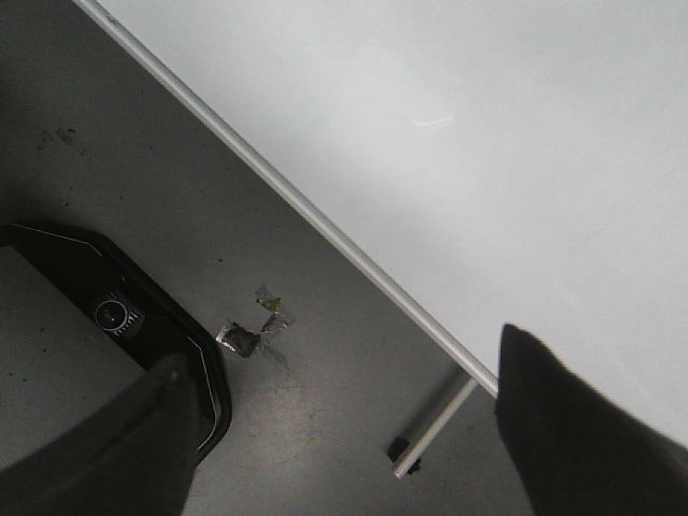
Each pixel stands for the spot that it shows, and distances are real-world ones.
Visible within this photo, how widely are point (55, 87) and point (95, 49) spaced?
10.9 centimetres

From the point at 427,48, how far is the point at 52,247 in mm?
815

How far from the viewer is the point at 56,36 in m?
1.077

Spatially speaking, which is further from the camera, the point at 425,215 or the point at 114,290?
the point at 114,290

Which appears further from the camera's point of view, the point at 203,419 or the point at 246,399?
the point at 246,399

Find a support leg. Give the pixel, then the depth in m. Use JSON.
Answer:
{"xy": [435, 426], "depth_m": 0.997}

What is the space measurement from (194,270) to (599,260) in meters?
0.873

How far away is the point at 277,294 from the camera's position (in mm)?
1080

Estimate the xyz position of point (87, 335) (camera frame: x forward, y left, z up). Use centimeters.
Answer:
(79.7, 37.8, -13.5)

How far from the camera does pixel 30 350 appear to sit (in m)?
0.671

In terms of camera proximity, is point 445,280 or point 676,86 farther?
point 445,280

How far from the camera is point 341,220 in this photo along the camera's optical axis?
1.344 feet

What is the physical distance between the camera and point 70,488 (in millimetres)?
66

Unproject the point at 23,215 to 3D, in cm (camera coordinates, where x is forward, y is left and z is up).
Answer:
(103.2, 61.3, 5.8)

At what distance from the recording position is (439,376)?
3.619 feet

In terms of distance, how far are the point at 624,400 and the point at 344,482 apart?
0.807 meters

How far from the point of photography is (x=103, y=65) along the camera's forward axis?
1081mm

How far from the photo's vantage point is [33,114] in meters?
1.059
